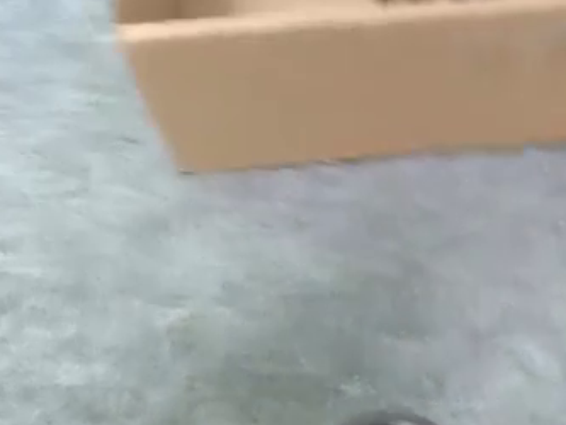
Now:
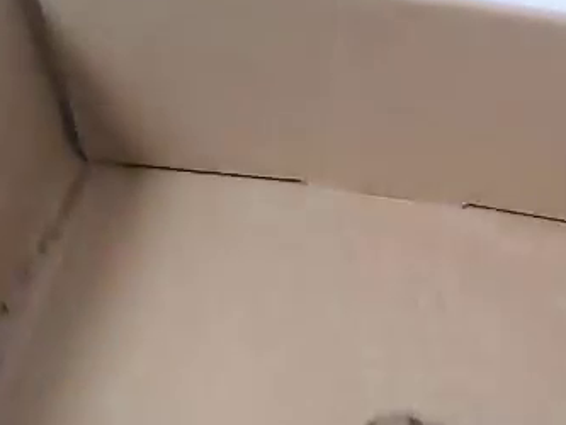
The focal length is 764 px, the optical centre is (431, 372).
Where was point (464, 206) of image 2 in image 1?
out of view
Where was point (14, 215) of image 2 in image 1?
out of view
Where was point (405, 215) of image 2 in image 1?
out of view
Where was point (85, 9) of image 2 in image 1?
out of view
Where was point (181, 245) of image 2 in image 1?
out of view
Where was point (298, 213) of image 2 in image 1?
out of view
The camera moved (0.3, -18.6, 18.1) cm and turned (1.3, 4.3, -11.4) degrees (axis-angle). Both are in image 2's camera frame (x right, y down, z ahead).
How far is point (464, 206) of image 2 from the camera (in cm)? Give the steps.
Match in image 1: out of view, so can't triangulate
Depth by eye ≈ 24.3 cm
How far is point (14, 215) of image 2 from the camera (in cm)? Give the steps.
Match in image 1: out of view, so can't triangulate
Depth by eye ≈ 19.3 cm
